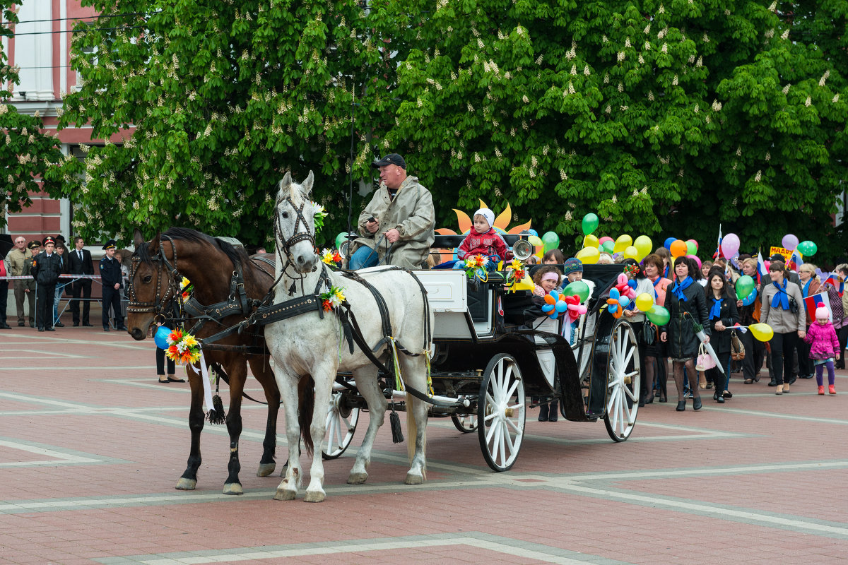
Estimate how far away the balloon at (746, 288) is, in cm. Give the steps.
Opposite edges: (743, 275), (743, 299)
Real size ≈ 36.3 cm
Size in pixels = 299 - 275 = 24 px
Focal length ≈ 1120 px
Distance = focal length * real size / size in pixels = 1120 * 36.3 / 24 = 1694.0 cm
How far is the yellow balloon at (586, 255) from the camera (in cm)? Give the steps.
Opposite edges: (575, 255), (600, 255)
Real size ≈ 30.7 cm
Size in pixels = 600 - 575 = 25 px
Distance = focal length * real size / size in pixels = 1120 * 30.7 / 25 = 1375.4 cm
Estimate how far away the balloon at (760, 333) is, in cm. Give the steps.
Opposite edges: (749, 329), (772, 329)
Real size ≈ 33.4 cm
Size in pixels = 772 - 749 = 23 px
Distance = focal length * real size / size in pixels = 1120 * 33.4 / 23 = 1626.4 cm
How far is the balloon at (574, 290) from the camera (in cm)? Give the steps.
Opposite edges: (565, 286), (588, 296)
Real size ≈ 25.1 cm
Size in pixels = sqrt((588 - 565)^2 + (296 - 286)^2) = 25 px
Distance = focal length * real size / size in pixels = 1120 * 25.1 / 25 = 1124.5 cm
